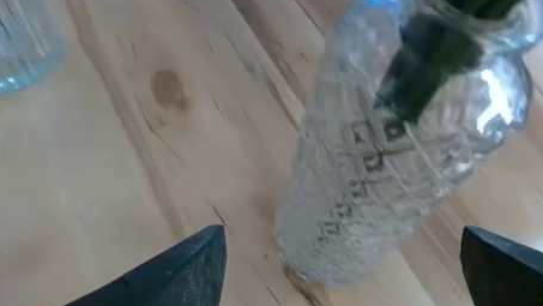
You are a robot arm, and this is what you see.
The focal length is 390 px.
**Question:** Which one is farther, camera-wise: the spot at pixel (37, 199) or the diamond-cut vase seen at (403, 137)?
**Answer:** spot at pixel (37, 199)

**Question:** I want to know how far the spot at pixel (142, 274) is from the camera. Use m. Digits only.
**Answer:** 0.077

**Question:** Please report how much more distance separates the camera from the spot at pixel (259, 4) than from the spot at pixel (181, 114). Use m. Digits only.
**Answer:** 0.061

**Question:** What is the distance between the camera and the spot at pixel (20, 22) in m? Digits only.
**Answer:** 0.213

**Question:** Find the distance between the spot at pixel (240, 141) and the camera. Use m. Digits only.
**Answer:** 0.213

